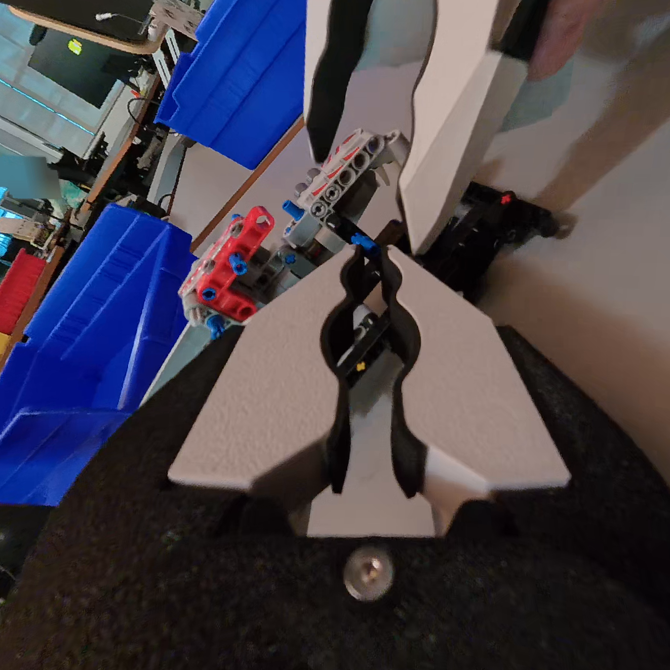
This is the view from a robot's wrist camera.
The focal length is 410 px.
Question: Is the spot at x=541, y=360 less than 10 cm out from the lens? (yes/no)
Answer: yes

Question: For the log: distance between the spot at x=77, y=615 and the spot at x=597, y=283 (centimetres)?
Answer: 15.3 cm

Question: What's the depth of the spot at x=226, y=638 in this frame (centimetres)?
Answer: 5.0 cm

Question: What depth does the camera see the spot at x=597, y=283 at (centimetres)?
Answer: 13.2 cm

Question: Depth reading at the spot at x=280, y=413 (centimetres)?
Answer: 7.8 cm

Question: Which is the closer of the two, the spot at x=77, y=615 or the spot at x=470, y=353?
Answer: the spot at x=77, y=615

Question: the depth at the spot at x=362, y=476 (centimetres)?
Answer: 18.7 cm

